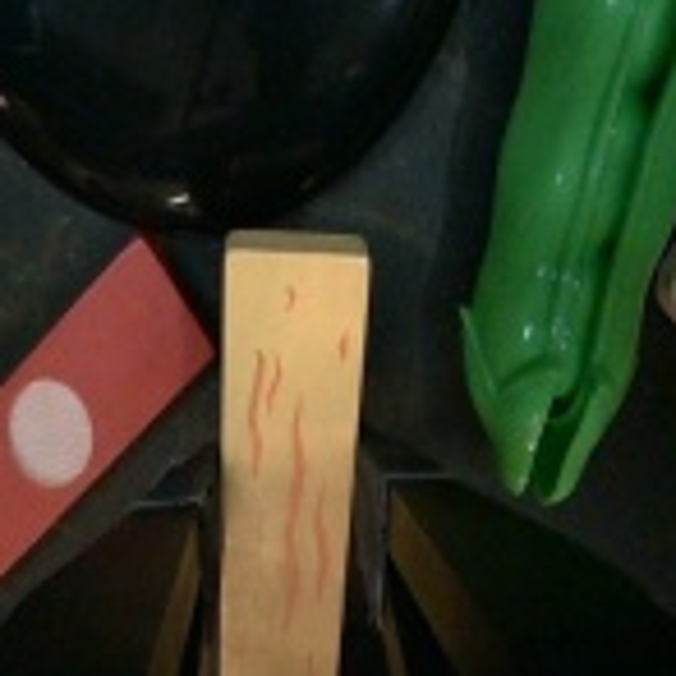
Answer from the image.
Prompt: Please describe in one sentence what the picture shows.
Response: A pale wooden piece with wavy red marks lies between dark gripper jaws, surrounded by a red piece with a white oval, a glossy green object and a round black object on a dark surface.

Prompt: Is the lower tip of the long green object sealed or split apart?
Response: Split apart

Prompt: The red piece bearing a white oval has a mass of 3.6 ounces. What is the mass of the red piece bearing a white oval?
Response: 3.6 ounces

Prompt: Along the viewing direction, how far away is the spot seen at (287, 466)? Answer in centimeters. Number only.
Response: 12.6

Prompt: Quick one: depth of the spot seen at (425, 296)? Answer in centimeters. Number only.
Response: 16.3

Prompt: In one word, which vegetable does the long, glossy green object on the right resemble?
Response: Pea

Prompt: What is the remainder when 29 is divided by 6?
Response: Five

